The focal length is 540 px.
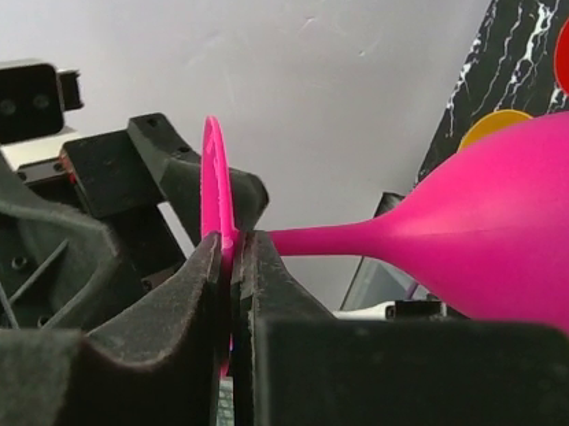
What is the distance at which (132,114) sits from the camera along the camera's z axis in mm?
627

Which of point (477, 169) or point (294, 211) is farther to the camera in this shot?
point (294, 211)

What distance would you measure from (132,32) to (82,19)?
54 millimetres

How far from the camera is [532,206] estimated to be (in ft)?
0.495

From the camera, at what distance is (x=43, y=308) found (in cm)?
22.5

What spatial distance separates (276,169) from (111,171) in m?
0.437

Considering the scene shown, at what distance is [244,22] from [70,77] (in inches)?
14.04

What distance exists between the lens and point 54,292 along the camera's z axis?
0.731 ft

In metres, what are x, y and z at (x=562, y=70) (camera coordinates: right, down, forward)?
(0.178, -0.092, 0.346)

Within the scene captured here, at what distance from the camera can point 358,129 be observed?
721 millimetres

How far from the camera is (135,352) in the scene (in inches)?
2.65

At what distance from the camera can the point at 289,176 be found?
72.2 centimetres

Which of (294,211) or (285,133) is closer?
(285,133)

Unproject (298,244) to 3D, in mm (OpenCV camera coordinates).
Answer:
(4, 9, 164)

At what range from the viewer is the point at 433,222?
0.161 meters

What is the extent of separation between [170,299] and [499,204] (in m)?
0.102

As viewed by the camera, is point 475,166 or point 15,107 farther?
point 15,107

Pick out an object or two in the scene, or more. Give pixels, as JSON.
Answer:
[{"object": "pink wine glass", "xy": [564, 225]}]
